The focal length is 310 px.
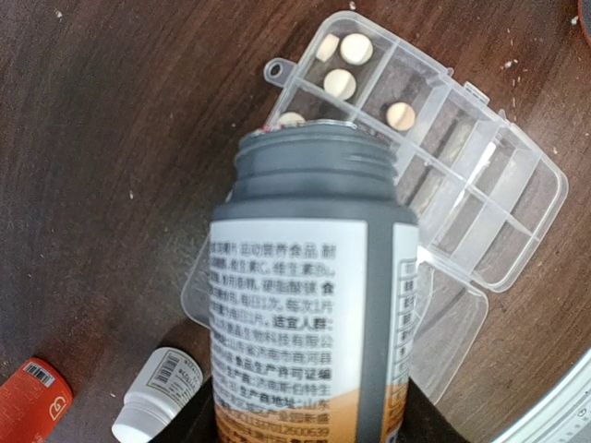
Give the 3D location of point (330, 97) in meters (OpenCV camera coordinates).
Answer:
(0.010, -0.052, 0.113)

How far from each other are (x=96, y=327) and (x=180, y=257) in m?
0.088

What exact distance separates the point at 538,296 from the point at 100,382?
0.300 m

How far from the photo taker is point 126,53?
11.1 centimetres

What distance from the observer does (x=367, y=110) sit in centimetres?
11.6

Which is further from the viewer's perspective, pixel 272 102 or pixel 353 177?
pixel 272 102

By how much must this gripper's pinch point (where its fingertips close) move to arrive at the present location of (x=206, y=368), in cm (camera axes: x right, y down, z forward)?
(-5.8, 2.8, 7.2)

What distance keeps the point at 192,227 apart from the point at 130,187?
0.121 ft

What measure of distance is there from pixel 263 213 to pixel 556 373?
0.252m

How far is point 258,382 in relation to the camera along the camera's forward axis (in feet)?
0.184

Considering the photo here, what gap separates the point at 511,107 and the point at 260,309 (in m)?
0.138

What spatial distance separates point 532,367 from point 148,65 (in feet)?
0.943

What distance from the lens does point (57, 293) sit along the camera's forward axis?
154 mm

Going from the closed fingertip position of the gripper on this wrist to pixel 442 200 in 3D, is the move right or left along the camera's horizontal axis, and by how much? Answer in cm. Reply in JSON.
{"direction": "right", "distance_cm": 6.0}

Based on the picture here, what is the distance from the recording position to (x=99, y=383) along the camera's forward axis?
17.9 centimetres

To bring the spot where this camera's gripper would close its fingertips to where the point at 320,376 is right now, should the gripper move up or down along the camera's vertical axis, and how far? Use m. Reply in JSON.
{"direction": "up", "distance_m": 0.026}

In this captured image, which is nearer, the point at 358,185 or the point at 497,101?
the point at 358,185

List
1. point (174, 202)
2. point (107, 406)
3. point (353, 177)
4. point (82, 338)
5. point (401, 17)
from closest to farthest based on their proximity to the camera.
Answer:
point (353, 177) → point (401, 17) → point (174, 202) → point (82, 338) → point (107, 406)

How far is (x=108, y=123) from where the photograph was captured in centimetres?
12.2

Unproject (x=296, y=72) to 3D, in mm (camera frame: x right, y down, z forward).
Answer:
(-3, -59, 106)

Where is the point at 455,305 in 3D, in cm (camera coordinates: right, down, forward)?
(7.9, 3.8, 14.5)

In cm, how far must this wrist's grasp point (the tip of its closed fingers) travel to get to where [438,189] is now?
9.7

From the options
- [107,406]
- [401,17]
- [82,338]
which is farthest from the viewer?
[107,406]

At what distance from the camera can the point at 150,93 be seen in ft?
0.386

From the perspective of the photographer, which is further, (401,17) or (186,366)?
(186,366)

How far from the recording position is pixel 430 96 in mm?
113

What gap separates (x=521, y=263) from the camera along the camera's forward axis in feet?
0.449
